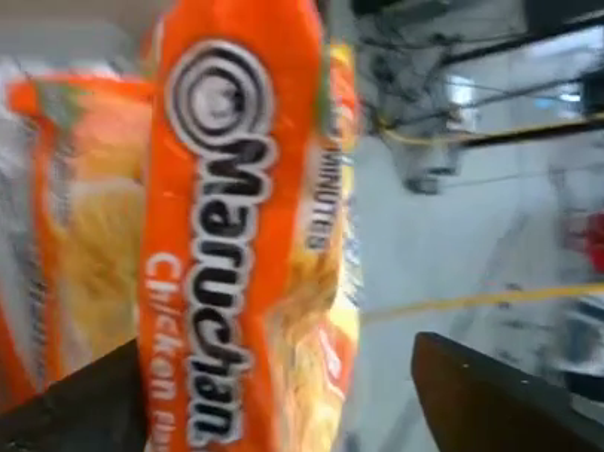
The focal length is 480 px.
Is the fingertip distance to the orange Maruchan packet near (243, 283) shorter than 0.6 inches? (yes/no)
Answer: No.
